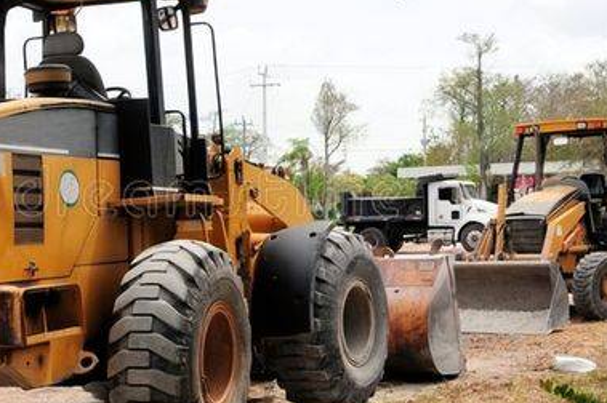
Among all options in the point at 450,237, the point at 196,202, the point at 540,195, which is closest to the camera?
the point at 196,202

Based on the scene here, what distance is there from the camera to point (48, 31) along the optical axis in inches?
308

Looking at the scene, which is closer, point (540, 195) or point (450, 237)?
point (540, 195)

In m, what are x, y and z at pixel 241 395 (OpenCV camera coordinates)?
(-0.39, 1.21, 6.92)

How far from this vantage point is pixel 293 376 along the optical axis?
8083 millimetres

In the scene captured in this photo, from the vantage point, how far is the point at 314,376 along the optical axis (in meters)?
8.02

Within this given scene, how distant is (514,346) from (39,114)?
23.3 ft

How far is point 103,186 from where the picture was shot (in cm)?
685

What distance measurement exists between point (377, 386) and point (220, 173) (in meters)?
2.24

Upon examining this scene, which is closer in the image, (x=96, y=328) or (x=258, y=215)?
(x=96, y=328)

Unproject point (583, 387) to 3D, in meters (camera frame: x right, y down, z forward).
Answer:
(2.18, 1.45, 8.91)

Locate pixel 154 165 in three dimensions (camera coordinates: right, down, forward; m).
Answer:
(-0.95, -0.23, 7.08)

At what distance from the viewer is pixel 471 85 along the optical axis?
62793 mm

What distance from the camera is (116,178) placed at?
7.00 metres

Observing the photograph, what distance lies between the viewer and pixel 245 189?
8265 mm

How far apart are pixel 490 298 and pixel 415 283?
3.70 m

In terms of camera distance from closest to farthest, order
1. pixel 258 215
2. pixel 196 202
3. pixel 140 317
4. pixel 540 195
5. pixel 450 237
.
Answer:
1. pixel 140 317
2. pixel 196 202
3. pixel 258 215
4. pixel 540 195
5. pixel 450 237

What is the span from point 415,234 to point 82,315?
78.8 ft

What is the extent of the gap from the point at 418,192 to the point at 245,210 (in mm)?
22476

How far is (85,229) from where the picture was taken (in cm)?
667

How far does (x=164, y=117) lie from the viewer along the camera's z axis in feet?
23.9

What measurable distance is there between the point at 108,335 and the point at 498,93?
55.0m

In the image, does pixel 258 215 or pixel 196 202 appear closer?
pixel 196 202
